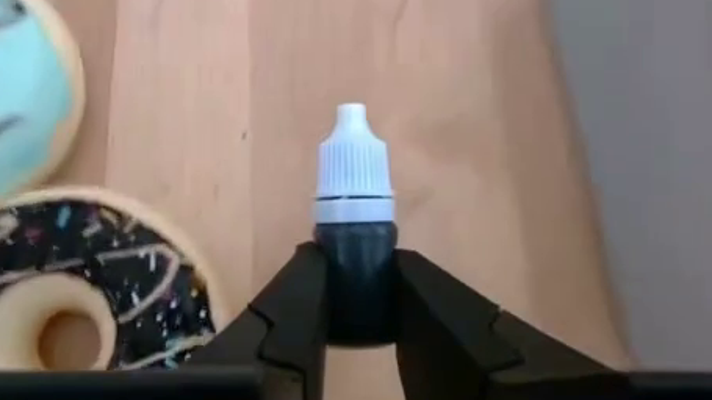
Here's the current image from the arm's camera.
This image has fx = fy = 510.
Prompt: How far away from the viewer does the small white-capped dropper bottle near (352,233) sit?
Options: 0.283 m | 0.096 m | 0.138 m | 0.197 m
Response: 0.096 m

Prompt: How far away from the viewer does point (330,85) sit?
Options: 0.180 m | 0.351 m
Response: 0.180 m

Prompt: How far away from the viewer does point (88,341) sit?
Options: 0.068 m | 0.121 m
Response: 0.121 m

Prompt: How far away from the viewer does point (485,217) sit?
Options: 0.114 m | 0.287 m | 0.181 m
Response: 0.181 m

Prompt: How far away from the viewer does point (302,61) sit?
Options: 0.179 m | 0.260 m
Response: 0.179 m

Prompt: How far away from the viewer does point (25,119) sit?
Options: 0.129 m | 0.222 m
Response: 0.129 m

